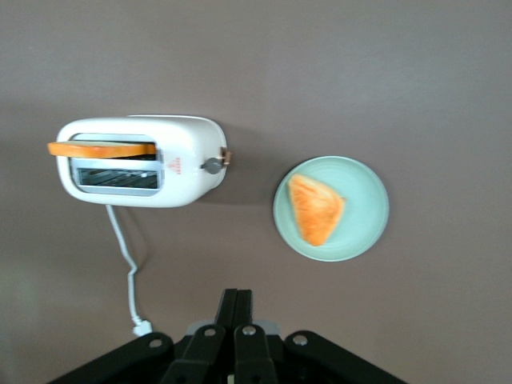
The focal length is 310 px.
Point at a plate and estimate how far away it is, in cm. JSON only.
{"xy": [363, 222], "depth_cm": 56.7}
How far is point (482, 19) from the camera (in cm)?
47.4
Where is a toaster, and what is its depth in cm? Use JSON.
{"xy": [139, 160], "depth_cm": 44.3}
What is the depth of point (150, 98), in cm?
57.7
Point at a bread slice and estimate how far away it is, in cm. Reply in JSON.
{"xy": [318, 207], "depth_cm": 53.1}
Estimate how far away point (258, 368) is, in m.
0.08
